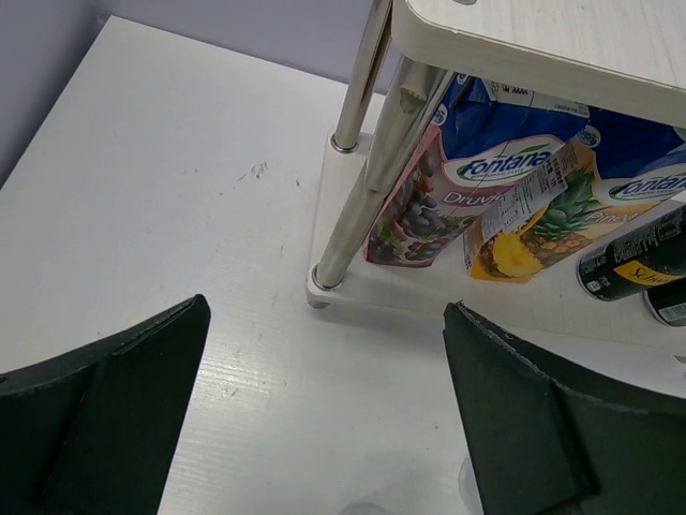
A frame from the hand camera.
Q: lateral offset of the dark can at (646, 258) from the end effector's fingertips.
Answer:
right 277 millimeters
Along the approach axis only, how far from the fingertips to the dark can at (646, 258)?
Answer:
roughly 160 millimeters
